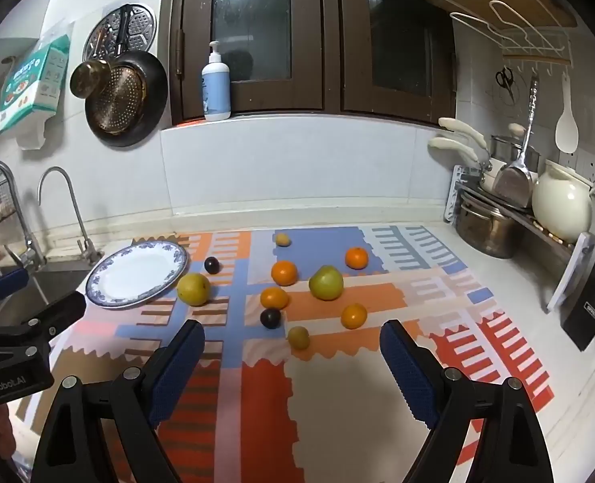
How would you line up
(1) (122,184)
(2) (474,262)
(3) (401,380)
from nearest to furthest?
(3) (401,380)
(2) (474,262)
(1) (122,184)

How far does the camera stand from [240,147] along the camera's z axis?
1.614 ft

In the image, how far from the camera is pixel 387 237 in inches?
20.71

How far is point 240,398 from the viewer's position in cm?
21.4

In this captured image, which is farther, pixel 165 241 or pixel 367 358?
pixel 165 241

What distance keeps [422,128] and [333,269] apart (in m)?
0.45

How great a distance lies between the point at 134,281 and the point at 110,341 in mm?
144

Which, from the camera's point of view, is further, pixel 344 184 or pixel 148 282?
pixel 344 184

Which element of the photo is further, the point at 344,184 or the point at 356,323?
the point at 344,184

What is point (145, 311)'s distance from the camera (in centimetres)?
31.7

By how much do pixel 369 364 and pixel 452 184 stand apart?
1.750 ft

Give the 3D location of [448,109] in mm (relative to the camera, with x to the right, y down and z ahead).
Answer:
(440, -387, 546)

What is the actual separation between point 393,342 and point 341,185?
0.51 meters

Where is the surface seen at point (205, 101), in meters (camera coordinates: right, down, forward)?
(-0.195, -0.302, 0.444)

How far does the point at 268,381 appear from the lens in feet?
0.77

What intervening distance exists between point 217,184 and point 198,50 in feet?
1.13

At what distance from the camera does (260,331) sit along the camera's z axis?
0.980ft

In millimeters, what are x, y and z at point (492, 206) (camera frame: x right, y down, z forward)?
(437, -83, 425)

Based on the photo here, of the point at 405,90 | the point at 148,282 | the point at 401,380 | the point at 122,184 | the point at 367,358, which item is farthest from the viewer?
the point at 405,90

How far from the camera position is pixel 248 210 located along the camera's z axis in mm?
550

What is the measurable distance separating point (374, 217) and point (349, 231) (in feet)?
0.32

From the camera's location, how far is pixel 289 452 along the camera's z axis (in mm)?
163

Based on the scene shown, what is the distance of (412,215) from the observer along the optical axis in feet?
1.98
